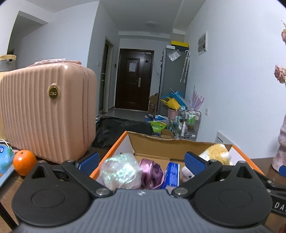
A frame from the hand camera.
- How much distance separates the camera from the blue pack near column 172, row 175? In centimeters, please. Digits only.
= 22.2
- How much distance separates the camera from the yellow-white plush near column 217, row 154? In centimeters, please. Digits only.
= 23.4
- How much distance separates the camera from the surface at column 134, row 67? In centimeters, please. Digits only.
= 436.4
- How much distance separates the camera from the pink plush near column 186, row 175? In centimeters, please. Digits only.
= 24.8
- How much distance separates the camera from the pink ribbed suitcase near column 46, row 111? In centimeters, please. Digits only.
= 22.4
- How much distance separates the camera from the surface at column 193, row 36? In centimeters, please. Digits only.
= 221.7
